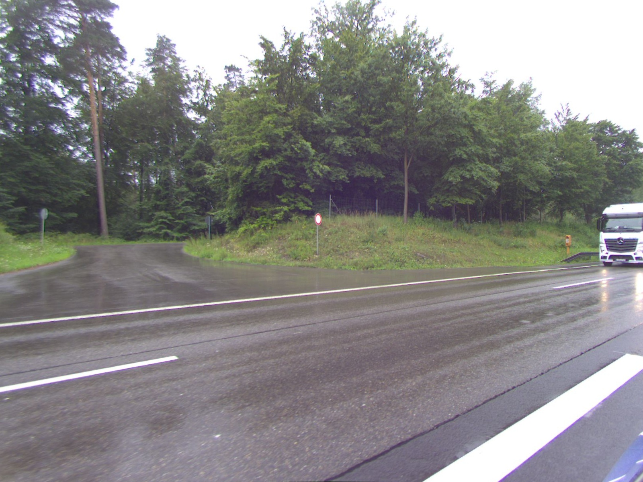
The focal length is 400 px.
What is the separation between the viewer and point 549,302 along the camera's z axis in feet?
30.7

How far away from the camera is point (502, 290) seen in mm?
11804

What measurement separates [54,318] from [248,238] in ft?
57.1

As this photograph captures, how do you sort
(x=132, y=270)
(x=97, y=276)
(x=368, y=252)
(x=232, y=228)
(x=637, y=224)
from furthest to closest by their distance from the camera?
(x=232, y=228), (x=637, y=224), (x=368, y=252), (x=132, y=270), (x=97, y=276)

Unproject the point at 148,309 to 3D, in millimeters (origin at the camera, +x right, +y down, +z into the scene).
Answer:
(-3586, 1379, 8413)

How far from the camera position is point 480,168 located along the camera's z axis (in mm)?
27972

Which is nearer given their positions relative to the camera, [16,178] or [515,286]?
[515,286]

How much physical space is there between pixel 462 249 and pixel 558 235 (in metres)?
18.1

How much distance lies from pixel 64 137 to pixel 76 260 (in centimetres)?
3434

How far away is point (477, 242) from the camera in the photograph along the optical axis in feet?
88.4

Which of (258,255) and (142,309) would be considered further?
(258,255)

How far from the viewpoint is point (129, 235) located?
5001cm

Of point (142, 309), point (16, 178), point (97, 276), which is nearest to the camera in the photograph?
point (142, 309)

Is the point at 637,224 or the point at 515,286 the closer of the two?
the point at 515,286

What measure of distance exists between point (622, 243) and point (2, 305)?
29.8 metres

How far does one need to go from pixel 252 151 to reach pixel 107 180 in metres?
37.4

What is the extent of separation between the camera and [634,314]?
25.9ft

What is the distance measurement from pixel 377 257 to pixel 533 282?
8085 millimetres

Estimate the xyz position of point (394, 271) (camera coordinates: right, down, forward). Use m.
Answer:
(3.73, 1.48, 20.12)

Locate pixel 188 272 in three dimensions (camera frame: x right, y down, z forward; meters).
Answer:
(-5.17, 1.18, 15.75)

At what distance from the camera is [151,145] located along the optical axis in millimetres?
50554

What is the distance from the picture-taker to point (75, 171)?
148ft

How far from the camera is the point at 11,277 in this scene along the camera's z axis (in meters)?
13.4
